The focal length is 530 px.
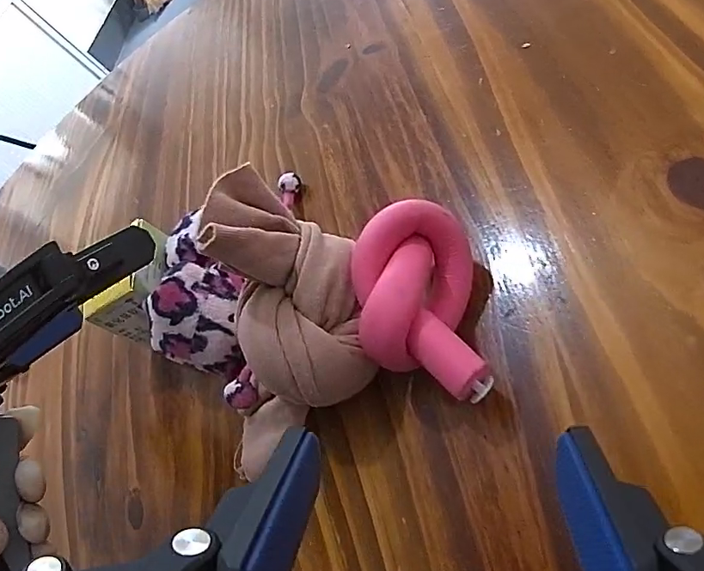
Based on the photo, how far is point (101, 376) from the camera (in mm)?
319

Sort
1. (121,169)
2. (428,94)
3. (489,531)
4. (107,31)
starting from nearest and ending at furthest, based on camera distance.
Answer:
1. (489,531)
2. (428,94)
3. (121,169)
4. (107,31)

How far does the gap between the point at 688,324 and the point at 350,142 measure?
19.2 cm

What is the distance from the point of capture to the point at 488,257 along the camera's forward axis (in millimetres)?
205

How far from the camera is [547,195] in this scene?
0.662 ft

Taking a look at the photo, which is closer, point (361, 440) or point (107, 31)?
point (361, 440)

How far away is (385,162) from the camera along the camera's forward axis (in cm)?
25.8

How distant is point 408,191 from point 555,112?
0.077m

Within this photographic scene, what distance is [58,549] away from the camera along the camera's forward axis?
0.918 ft

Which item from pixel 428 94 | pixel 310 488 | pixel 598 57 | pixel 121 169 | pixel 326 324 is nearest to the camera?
pixel 310 488

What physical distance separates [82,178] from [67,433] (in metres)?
0.270

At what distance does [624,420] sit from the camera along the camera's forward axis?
15.3cm

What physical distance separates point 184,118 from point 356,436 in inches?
12.17

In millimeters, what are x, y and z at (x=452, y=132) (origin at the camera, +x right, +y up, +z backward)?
(46, 73, -243)

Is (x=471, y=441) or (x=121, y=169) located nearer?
(x=471, y=441)

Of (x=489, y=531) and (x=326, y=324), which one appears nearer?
(x=489, y=531)

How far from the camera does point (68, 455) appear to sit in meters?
0.310

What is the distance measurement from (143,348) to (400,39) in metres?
0.241

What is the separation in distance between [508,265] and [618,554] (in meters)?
0.141

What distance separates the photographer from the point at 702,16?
7.66 inches

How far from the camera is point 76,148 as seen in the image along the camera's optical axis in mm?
530

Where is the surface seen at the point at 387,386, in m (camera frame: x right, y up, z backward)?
(0.013, -0.040, -0.205)

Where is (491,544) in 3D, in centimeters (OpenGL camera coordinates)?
(4.5, -8.8, -15.9)
